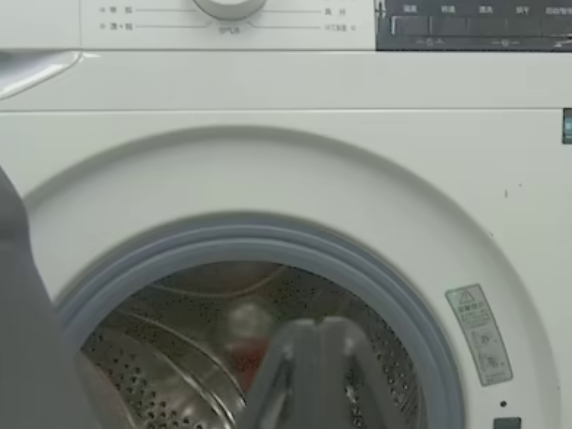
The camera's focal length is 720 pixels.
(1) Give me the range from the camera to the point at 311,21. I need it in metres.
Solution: 0.491 metres
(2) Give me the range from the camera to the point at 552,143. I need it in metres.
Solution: 0.501 metres
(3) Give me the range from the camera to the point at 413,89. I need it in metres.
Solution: 0.495 metres
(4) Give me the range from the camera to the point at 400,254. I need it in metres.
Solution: 0.522 metres
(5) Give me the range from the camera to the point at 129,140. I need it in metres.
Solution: 0.492 metres
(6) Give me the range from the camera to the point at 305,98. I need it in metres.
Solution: 0.493 metres
